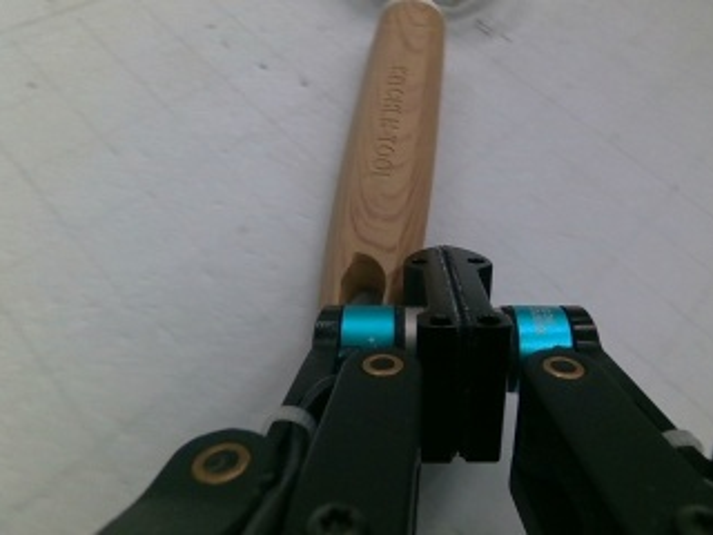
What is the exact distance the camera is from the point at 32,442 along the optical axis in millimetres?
97

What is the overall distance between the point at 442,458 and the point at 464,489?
0.028m

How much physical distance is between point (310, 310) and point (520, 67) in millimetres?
119

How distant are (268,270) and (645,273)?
3.99 inches

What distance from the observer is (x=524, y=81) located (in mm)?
164

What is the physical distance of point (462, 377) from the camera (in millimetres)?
72

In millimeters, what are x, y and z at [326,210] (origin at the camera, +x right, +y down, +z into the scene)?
(-8, -15, 130)

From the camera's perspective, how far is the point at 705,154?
154 mm

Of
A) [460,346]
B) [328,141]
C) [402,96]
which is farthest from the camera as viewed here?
[328,141]

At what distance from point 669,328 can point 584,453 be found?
0.090 meters

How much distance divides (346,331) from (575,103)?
131mm

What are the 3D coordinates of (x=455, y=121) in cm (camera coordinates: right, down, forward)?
(3.2, -4.6, 15.1)

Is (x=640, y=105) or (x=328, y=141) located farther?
(x=640, y=105)

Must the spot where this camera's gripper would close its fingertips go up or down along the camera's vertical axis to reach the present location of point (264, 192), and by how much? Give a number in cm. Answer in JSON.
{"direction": "up", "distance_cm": 2.7}

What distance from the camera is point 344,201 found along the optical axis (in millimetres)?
104

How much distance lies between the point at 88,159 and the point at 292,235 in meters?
0.059

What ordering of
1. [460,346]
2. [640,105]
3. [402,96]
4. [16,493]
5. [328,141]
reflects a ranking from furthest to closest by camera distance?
[640,105] → [328,141] → [402,96] → [16,493] → [460,346]

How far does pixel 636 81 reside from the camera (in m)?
0.170

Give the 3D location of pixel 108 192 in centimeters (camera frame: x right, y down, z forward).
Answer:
(-6.3, -1.9, 12.8)

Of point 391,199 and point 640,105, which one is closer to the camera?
point 391,199

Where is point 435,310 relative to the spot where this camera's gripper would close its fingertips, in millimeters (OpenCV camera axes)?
(-7, -1, -37)

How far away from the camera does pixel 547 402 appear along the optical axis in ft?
0.192

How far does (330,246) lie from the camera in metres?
0.105

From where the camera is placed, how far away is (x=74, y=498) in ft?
0.305

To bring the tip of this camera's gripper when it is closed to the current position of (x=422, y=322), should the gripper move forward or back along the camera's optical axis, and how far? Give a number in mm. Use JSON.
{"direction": "back", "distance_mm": 39}

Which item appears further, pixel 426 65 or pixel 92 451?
pixel 426 65

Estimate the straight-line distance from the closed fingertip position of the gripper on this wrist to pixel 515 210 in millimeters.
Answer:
42
